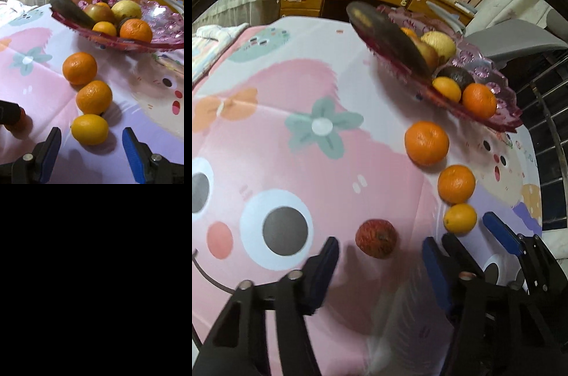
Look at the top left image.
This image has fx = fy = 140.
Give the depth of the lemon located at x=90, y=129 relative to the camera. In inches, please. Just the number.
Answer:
4.9
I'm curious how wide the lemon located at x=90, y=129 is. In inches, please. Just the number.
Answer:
1.5
